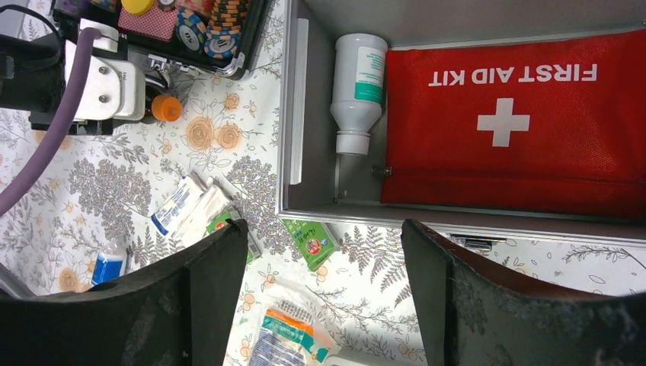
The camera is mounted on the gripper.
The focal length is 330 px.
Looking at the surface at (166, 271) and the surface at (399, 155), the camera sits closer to the surface at (166, 271).
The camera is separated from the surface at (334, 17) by 25.4 cm.
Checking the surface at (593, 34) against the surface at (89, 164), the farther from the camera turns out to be the surface at (89, 164).
